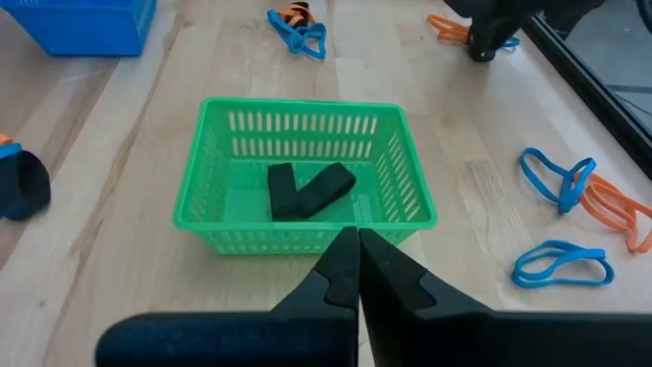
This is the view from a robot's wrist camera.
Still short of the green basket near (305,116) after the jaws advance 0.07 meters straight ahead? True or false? true
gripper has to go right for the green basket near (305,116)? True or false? false
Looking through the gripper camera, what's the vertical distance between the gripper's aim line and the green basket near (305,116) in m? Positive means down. -0.015
